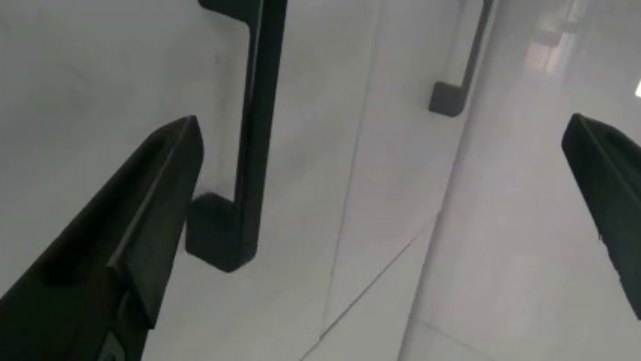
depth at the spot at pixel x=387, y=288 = 46 centimeters
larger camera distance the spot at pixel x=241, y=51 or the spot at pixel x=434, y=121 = the spot at pixel x=434, y=121
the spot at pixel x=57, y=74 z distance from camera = 13 centimeters
